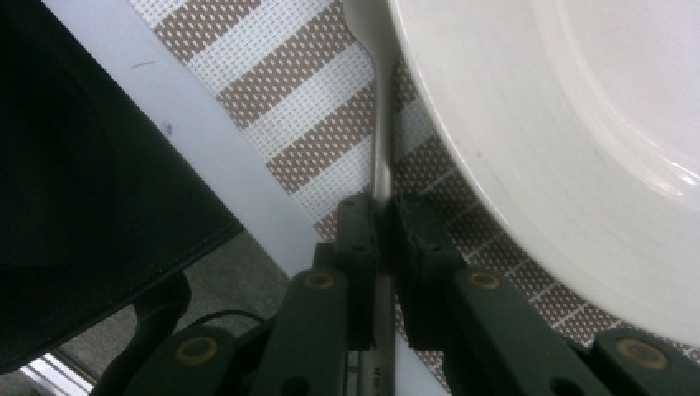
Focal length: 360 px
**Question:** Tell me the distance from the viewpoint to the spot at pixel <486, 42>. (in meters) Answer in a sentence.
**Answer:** In camera coordinates, the spot at pixel <486, 42> has a depth of 0.086 meters.

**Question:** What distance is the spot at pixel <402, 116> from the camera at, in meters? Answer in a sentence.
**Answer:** The camera is separated from the spot at pixel <402, 116> by 0.095 meters.

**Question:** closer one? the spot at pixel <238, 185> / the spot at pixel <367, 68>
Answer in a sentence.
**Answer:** Between the spot at pixel <238, 185> and the spot at pixel <367, 68>, the lens is nearest to the spot at pixel <367, 68>.

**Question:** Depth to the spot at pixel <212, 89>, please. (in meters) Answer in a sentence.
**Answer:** The spot at pixel <212, 89> has a depth from the camera of 0.105 meters.

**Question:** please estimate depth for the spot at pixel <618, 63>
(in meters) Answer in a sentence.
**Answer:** The distance from the camera to the spot at pixel <618, 63> is 0.106 meters.

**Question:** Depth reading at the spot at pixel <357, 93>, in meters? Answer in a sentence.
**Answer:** From the lens, the spot at pixel <357, 93> is about 0.096 meters away.

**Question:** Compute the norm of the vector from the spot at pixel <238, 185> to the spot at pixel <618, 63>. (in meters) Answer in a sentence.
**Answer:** Measured in 3D, the distance from the spot at pixel <238, 185> to the spot at pixel <618, 63> is 0.121 meters.

